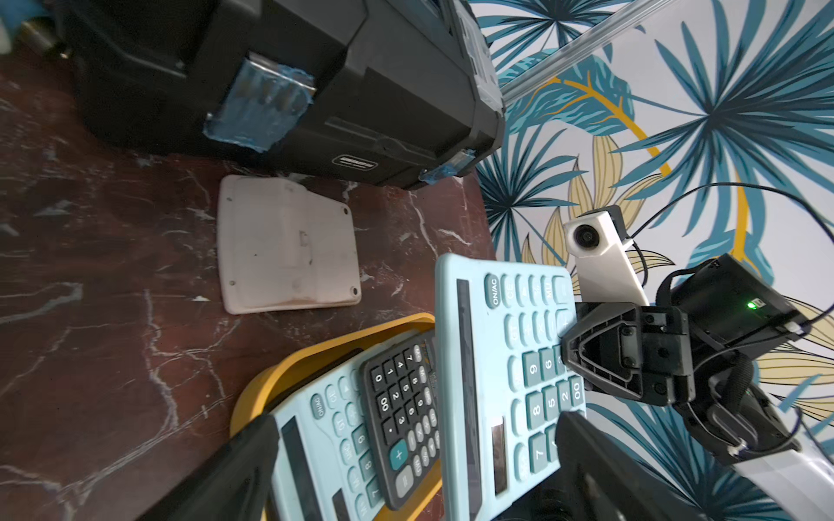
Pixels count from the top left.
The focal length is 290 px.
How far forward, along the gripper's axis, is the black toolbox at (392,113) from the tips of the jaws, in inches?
8.7
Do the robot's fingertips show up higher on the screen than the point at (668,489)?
yes
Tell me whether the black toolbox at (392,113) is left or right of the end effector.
left
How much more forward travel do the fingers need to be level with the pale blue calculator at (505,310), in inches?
2.9
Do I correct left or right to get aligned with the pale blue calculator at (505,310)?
right
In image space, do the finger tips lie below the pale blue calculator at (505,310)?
yes
